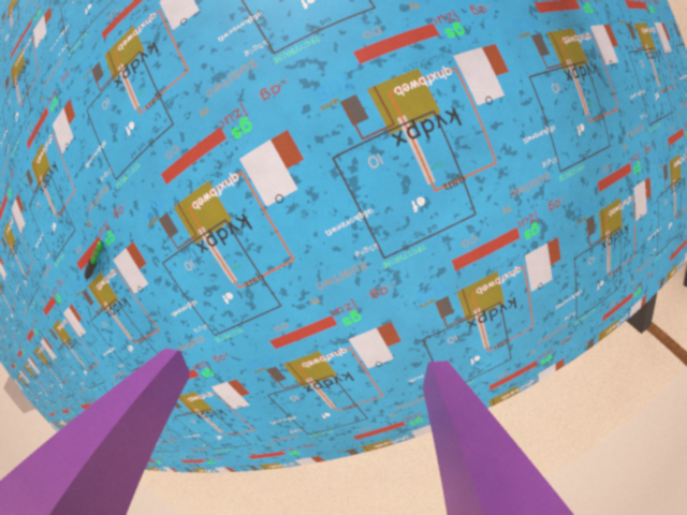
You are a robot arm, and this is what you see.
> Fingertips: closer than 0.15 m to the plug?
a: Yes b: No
b
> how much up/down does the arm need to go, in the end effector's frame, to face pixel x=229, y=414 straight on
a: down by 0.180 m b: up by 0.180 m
a
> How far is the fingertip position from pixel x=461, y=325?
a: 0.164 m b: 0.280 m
a
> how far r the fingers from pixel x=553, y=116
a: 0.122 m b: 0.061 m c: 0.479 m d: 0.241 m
d
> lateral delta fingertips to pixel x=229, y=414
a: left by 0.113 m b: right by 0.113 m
a
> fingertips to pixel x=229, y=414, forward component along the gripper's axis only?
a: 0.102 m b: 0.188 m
a
